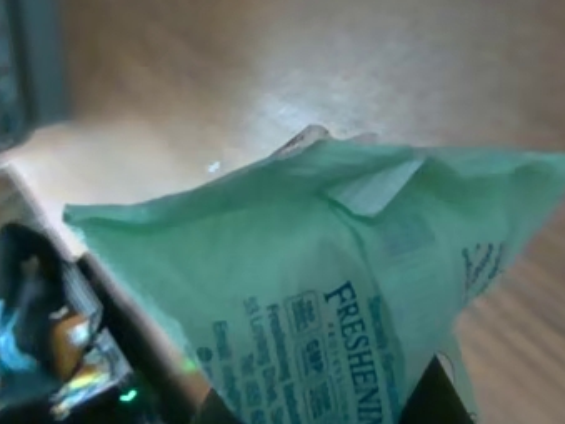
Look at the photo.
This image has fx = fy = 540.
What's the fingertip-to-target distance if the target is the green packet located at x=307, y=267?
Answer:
about 3.5 cm
